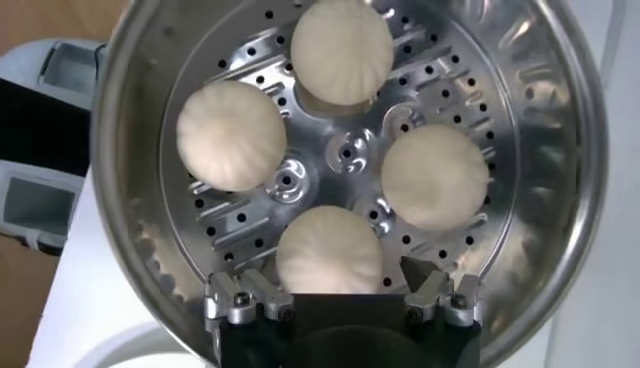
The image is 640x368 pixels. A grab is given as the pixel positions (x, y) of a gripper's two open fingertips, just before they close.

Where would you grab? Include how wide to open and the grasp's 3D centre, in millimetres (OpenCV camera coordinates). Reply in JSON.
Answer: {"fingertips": [[416, 117], [444, 239]], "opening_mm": 90, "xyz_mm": [77, -5, 237]}

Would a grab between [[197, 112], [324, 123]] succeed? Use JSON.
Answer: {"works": false, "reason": "finger_hits_object"}

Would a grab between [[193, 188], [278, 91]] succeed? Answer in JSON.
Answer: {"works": true}

